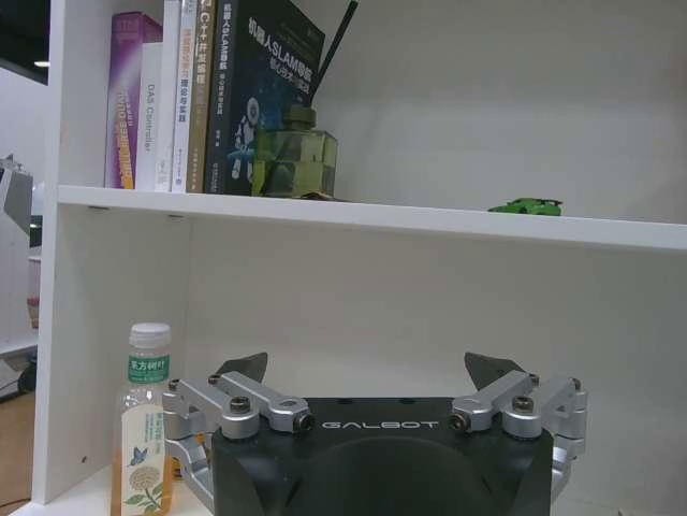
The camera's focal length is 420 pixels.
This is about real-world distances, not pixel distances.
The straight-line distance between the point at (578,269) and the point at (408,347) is 24.1cm.
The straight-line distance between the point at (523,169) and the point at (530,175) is 1.3cm.
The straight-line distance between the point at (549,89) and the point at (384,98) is 21.0cm.
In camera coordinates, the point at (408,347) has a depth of 58.6cm.
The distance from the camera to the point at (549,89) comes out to 53.1cm.
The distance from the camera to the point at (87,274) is 47.6cm.
